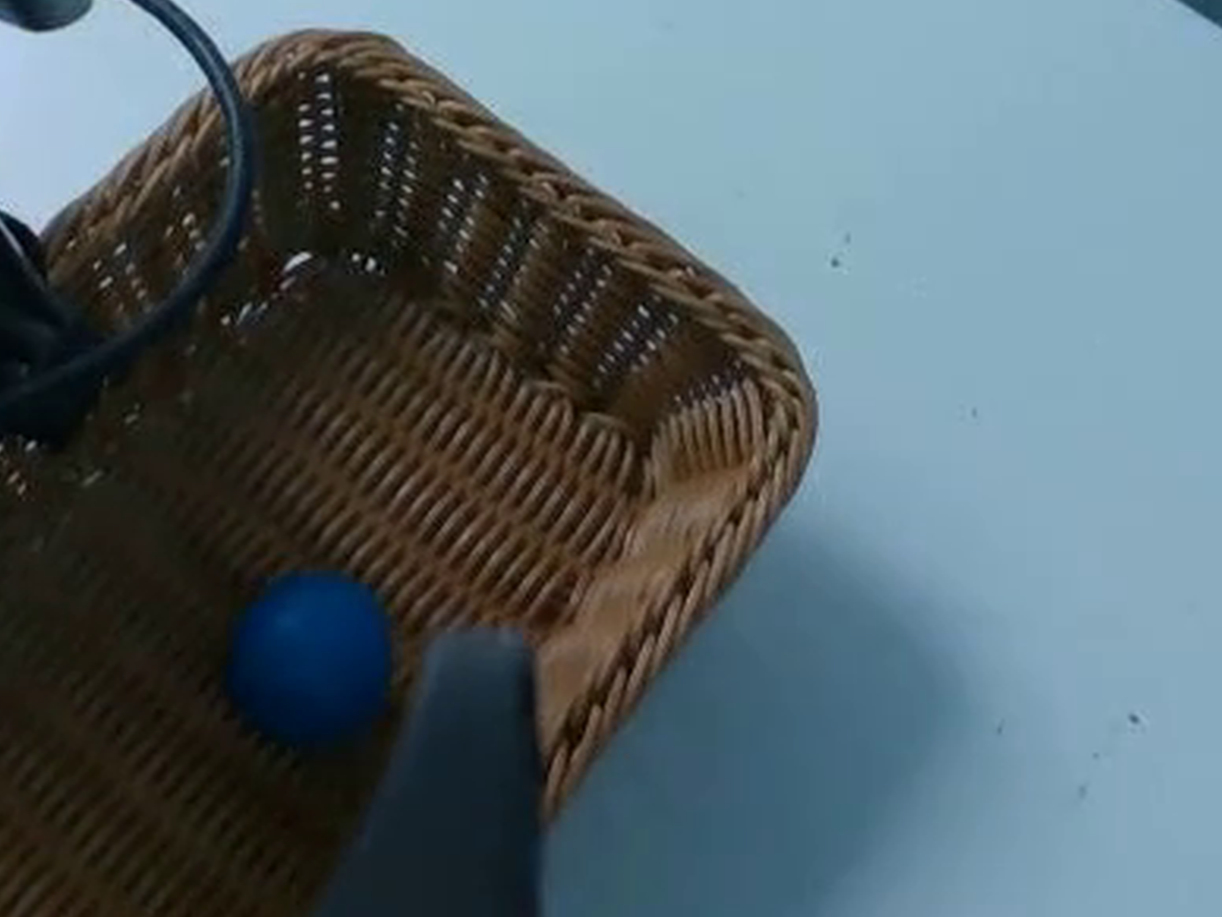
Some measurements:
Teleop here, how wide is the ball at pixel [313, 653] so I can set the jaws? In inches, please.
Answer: Best guess: 1.7 in.
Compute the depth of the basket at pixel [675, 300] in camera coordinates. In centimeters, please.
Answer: Close to 52.7 cm.
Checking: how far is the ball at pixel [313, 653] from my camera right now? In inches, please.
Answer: 19.3 in from the camera.
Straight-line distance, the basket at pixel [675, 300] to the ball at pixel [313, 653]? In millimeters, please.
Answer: Around 137 mm, point to point.
